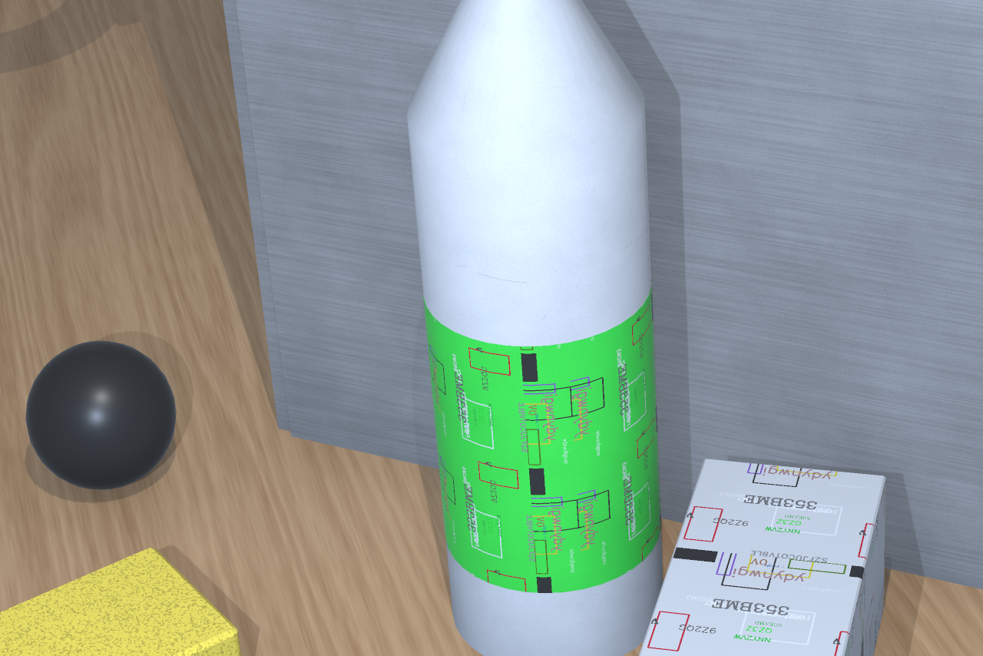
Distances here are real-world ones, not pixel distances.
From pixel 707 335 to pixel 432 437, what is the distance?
0.157 m

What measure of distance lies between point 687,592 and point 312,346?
26.4 cm

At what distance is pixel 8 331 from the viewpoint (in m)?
1.308

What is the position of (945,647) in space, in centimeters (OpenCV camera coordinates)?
(18.2, 12.8, 105.3)

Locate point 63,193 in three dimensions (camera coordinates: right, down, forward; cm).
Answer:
(-23.3, -7.3, 142.9)

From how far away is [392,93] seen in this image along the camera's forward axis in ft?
3.561

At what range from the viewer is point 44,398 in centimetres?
115.2

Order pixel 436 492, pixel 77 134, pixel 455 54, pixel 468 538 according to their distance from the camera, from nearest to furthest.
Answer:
pixel 455 54, pixel 468 538, pixel 436 492, pixel 77 134

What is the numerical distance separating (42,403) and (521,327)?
0.279 meters

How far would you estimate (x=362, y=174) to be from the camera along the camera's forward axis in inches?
43.87

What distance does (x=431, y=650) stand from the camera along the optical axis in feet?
3.518

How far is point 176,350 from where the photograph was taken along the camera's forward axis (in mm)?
1283

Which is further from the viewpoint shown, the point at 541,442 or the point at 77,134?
the point at 77,134

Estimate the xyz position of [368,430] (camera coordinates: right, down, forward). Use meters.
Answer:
(-0.056, 0.046, 1.189)

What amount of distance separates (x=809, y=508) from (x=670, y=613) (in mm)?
84

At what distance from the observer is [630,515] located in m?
1.030

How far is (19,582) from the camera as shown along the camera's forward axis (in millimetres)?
1130

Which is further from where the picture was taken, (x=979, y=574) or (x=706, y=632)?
(x=979, y=574)

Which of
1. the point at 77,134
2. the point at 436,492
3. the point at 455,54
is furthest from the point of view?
the point at 77,134

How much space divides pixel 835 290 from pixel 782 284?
22 millimetres

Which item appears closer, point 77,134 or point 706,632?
point 706,632

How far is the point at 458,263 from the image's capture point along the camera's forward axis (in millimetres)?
967
